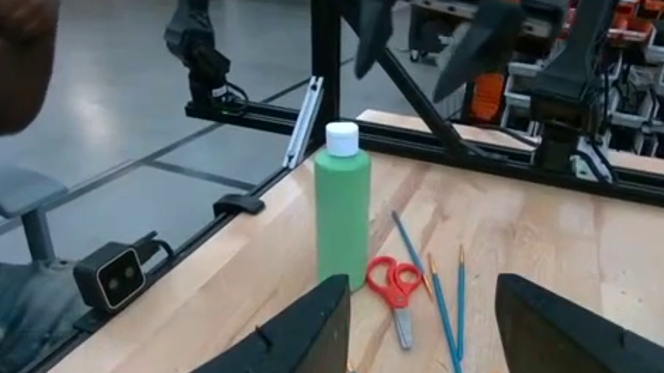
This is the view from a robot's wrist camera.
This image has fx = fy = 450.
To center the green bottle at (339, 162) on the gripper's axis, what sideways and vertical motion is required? 43 mm left / 39 mm down
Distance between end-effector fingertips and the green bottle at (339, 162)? 284 mm
